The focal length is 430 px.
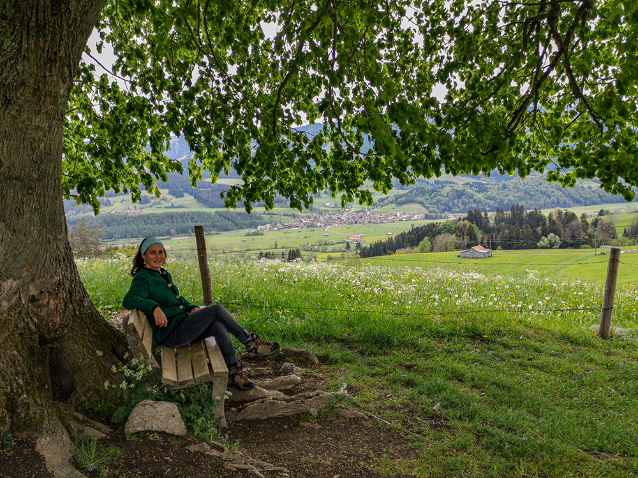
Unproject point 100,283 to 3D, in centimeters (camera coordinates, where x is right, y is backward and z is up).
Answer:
(-471, -920, -97)

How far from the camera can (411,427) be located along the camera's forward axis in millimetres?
4477

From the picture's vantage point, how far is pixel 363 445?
4.07 meters

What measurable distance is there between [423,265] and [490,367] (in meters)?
11.5

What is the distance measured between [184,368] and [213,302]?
12.1ft

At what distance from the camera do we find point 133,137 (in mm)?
6922

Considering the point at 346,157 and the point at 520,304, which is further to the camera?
the point at 520,304

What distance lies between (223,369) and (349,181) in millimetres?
3711

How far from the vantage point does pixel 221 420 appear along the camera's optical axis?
13.2 feet

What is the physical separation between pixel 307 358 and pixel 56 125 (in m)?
4.20

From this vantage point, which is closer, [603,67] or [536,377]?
[536,377]

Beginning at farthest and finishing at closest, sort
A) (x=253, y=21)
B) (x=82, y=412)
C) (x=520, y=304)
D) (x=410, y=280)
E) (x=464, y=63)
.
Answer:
(x=410, y=280), (x=520, y=304), (x=253, y=21), (x=464, y=63), (x=82, y=412)

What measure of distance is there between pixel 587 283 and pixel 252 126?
398 inches

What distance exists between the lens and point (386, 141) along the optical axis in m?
3.16

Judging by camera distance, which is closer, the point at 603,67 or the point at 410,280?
the point at 603,67

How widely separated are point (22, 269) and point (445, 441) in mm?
4147

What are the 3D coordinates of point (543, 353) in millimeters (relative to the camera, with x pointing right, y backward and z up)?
(3550, -6750, -1813)

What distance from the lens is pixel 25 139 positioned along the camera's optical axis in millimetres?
3539

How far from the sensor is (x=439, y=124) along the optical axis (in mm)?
4984

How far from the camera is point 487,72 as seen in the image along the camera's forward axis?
269 inches

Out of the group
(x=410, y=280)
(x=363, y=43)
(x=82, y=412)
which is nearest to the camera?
(x=82, y=412)

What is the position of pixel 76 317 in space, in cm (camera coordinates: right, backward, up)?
(-224, -394, -73)

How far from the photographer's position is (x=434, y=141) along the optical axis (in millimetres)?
4793
